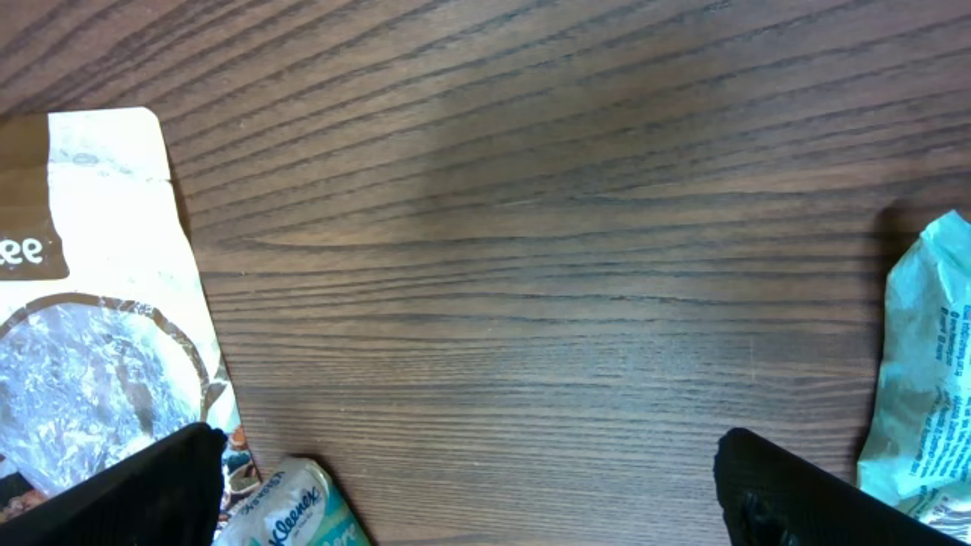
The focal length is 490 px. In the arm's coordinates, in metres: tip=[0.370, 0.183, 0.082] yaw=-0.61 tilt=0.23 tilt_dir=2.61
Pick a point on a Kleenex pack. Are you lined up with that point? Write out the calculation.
Kleenex pack: pixel (296, 513)
Where the gripper would land: (538, 266)
Offset right in the picture ≈ -0.100 m
Offset up in the picture ≈ -0.125 m
Picture right, in the arm's axes = (cos(yaw), sin(yaw)) = (cos(-0.61), sin(-0.61)) = (0.820, -0.573)
Picture up, in the arm's axes = (-sin(yaw), cos(yaw)) = (0.573, 0.820)
Move = offset right × picture right + offset up × picture up = -0.100 × (0.820, -0.573) + (-0.125) × (0.573, 0.820) = (-0.154, -0.045) m
New position = tip + move = (0.370, 0.183) + (-0.154, -0.045) = (0.216, 0.138) m
Distance to move = √((-0.154)² + (-0.045)²) = 0.160 m
Lined up (within 0.02 m)? 0.160 ≥ 0.02, so no
